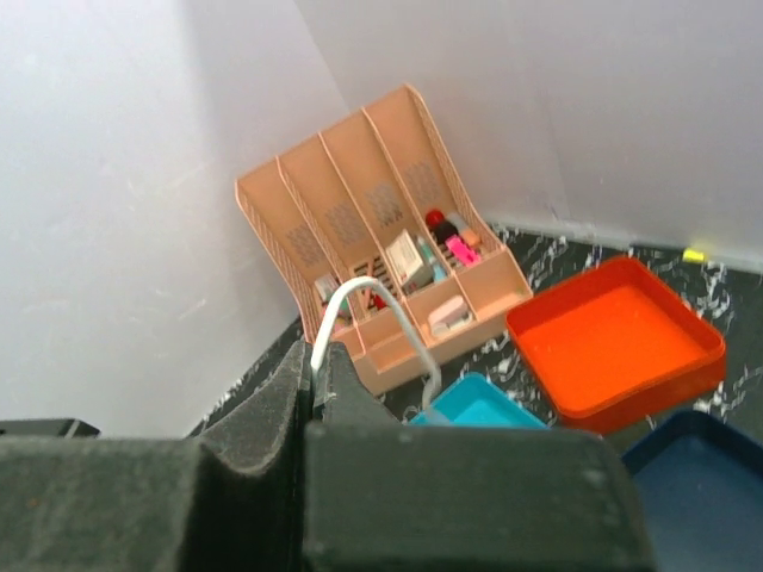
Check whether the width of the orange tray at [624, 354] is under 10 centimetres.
no

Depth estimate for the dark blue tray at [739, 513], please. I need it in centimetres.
47.3 centimetres

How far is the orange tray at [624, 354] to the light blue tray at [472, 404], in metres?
0.195 metres

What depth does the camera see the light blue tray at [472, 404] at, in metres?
0.677 metres

